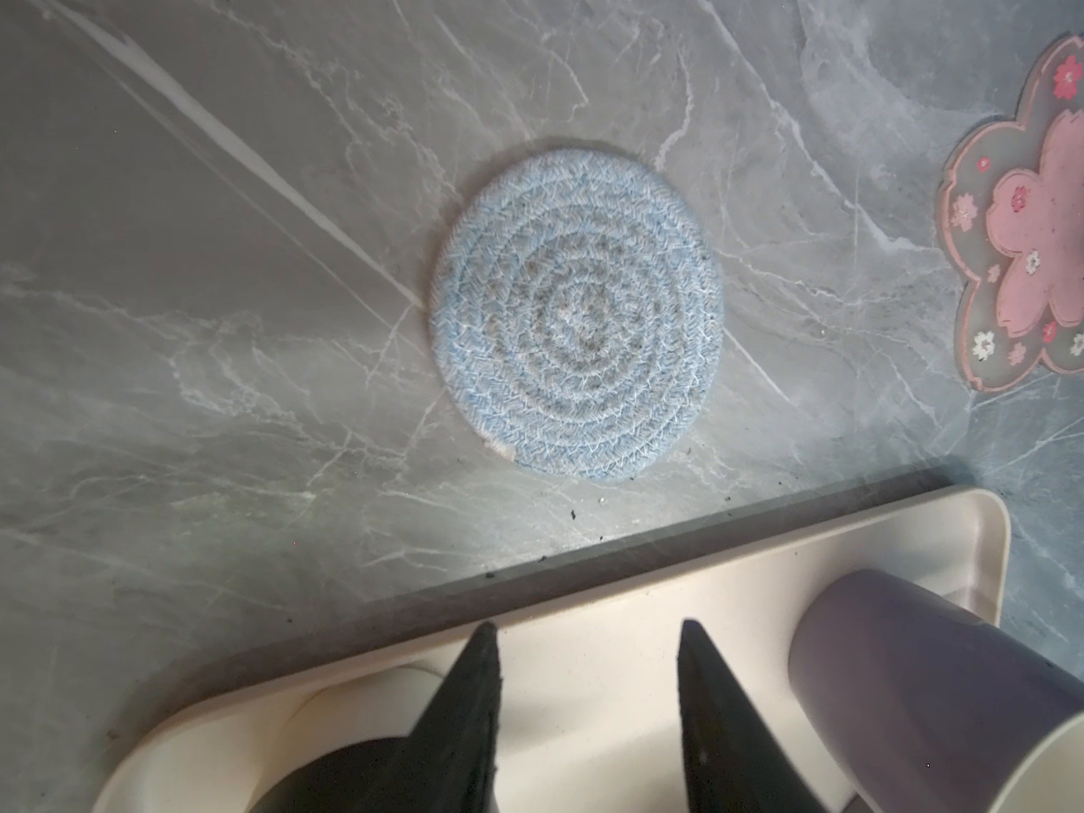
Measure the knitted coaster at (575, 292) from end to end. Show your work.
True size ~ 10.4 cm
Opposite edges: (431, 299), (722, 327)
Apparent size = sqrt((722 - 431)**2 + (327 - 299)**2) = 292 px
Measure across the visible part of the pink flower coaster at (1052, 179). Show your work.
True size ~ 15.0 cm
Opposite edges: (1032, 74), (1075, 372)
Apparent size = sqrt((1075 - 1032)**2 + (372 - 74)**2) = 301 px
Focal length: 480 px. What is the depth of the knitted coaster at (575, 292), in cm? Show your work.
Depth = focal length * true size / apparent size = 480 * 10.4 / 292 = 17.1 cm
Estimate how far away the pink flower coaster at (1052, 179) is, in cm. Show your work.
Depth = focal length * true size / apparent size = 480 * 15.0 / 301 = 23.9 cm
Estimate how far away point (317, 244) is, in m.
0.141
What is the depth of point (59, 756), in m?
0.143
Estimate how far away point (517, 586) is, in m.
0.181
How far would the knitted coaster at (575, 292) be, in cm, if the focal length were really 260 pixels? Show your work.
Depth = focal length * true size / apparent size = 260 * 10.4 / 292 = 9.3 cm
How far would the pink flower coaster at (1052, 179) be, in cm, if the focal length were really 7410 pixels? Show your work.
Depth = focal length * true size / apparent size = 7410 * 15.0 / 301 = 369.3 cm
